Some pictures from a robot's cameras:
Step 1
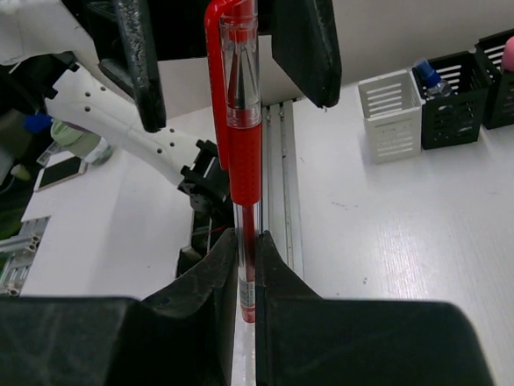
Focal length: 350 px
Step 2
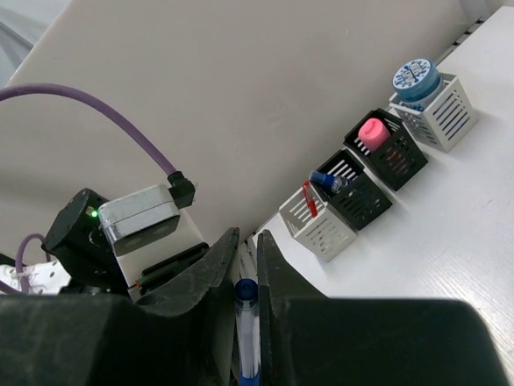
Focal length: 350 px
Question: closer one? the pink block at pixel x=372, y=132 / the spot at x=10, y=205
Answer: The pink block at pixel x=372, y=132

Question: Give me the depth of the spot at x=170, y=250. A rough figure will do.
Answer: 237 mm

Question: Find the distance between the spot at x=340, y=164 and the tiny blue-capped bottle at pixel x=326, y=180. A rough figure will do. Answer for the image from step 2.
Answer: 44 mm

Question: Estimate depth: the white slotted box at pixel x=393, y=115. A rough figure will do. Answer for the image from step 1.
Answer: 459 mm

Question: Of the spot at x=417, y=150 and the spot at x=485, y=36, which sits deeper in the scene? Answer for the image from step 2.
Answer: The spot at x=485, y=36

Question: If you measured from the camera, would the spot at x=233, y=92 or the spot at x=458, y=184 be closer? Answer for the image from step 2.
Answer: The spot at x=458, y=184

